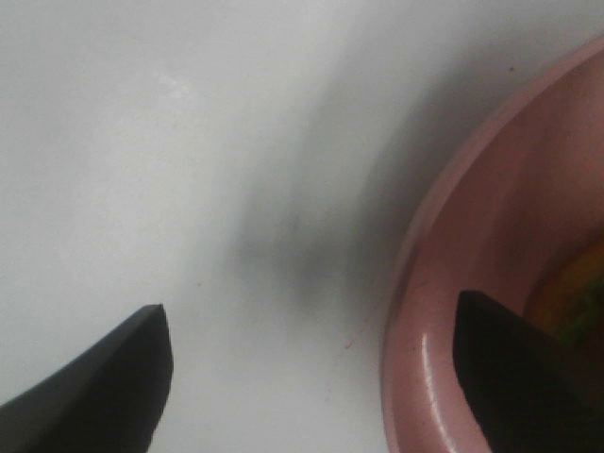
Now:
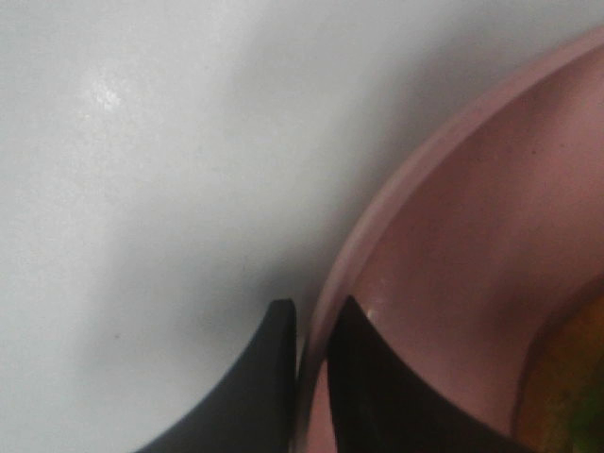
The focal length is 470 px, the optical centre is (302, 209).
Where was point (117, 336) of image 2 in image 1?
[197, 284]
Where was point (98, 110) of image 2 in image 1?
[180, 110]
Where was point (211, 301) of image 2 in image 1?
[268, 254]
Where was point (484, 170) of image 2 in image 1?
[479, 139]
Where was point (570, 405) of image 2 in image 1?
[564, 327]
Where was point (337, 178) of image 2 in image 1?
[361, 152]
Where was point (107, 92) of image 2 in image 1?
[186, 96]
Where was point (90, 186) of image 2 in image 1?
[175, 167]
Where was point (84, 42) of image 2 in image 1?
[170, 61]
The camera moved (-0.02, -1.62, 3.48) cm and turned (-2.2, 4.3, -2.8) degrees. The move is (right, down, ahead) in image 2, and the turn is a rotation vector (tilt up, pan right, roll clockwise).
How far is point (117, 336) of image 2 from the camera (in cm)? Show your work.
In image 1: (197, 284)
Lens distortion: small
With the camera's turn undone = (197, 284) rotated by (2.2, -4.3, 2.8) degrees = (157, 261)
Shift in y = 261 − 336 = -75 px
Pixels from centre = 261 − 209 = 52 px
Depth = (focal length × move down − pixels from centre × move ahead) ÷ shift = (470 × (-1.62) − 52 × 3.48) ÷ (-75) = (-761.4 − 180.96) ÷ (-75) = -942.36 ÷ (-75) = 12.6 cm
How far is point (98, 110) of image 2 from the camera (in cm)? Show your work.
In image 1: (180, 110)
Lens distortion: small
With the camera's turn undone = (180, 110) rotated by (2.2, -4.3, 2.8) degrees = (146, 82)
Shift in x = 146 − 98 = 48 px
Pixels from centre = 146 − 302 = -156 px
Depth = (focal length × move right − pixels from centre × move ahead) ÷ shift = (470 × (-0.02) − (-156) × 3.48) ÷ 48 = (-9.4 − (-542.88)) ÷ 48 = 533.48 ÷ 48 = 11.1 cm
